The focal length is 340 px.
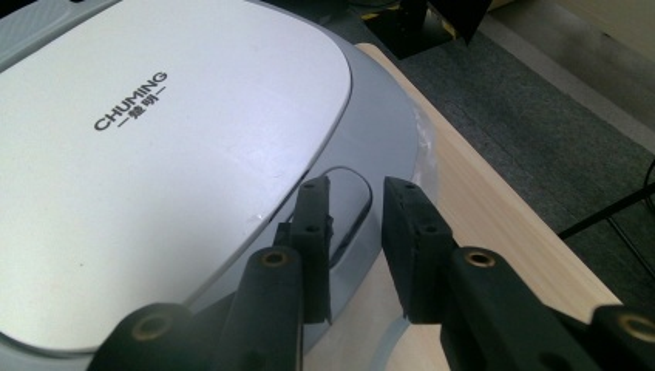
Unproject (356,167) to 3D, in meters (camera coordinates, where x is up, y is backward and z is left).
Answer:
(0.006, -0.126, -0.011)

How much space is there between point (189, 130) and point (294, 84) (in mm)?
47

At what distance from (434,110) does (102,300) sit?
45.7 centimetres

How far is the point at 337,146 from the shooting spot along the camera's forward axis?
13.0 centimetres

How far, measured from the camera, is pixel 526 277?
34.9cm

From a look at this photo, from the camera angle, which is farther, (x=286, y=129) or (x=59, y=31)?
(x=59, y=31)

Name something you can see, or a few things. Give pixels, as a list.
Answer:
- bin lid (155, 155)

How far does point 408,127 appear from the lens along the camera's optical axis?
0.461 feet

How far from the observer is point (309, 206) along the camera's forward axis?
0.273 feet

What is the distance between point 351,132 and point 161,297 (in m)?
0.09

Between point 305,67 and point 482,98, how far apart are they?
1.38 m

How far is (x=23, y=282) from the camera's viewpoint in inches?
4.02

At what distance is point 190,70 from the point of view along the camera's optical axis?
0.15 meters

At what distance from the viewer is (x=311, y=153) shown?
126 mm

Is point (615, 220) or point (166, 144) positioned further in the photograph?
point (615, 220)

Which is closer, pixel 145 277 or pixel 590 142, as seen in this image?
pixel 145 277

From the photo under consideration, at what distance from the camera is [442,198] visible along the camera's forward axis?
0.40 m

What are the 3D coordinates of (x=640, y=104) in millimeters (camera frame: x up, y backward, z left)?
(315, -1304, -1224)
